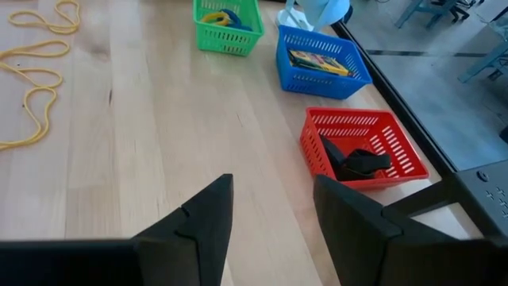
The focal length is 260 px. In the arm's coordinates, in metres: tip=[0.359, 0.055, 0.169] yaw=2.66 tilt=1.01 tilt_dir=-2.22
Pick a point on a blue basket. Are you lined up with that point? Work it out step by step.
Blue basket: at (304, 80)
Spot straight below the gripper: (215, 268)
Error right in the image ≈ 0.114 m
Error up in the image ≈ 0.274 m
Image right, in the arm's axes = (cos(yaw), sin(yaw)) = (cos(2.66), sin(2.66)) = (-0.886, 0.463)
Image up, in the arm's axes = (-sin(yaw), cos(yaw)) = (-0.463, -0.886)
Move = error right × image right + error up × image up = 0.114 × (-0.886, 0.463) + 0.274 × (-0.463, -0.886) = (-0.228, -0.190) m
New position = tip + move = (0.359, 0.055) + (-0.228, -0.190) = (0.131, -0.135) m
Length of the move = √((-0.228)² + (-0.190)²) = 0.297 m
Lined up (within 0.02 m)? 0.297 ≥ 0.02, so no
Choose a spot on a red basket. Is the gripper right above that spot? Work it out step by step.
Red basket: at (357, 128)
Spot straight below the gripper: (215, 268)
Error right in the image ≈ 0.200 m
Error up in the image ≈ 0.203 m
Image right, in the arm's axes = (cos(yaw), sin(yaw)) = (cos(2.66), sin(2.66)) = (-0.886, 0.463)
Image up, in the arm's axes = (-sin(yaw), cos(yaw)) = (-0.463, -0.886)
Move = error right × image right + error up × image up = 0.200 × (-0.886, 0.463) + 0.203 × (-0.463, -0.886) = (-0.271, -0.087) m
New position = tip + move = (0.359, 0.055) + (-0.271, -0.087) = (0.088, -0.032) m
Length of the move = √((-0.271)² + (-0.087)²) = 0.285 m
Lined up (within 0.02 m)? 0.285 ≥ 0.02, so no
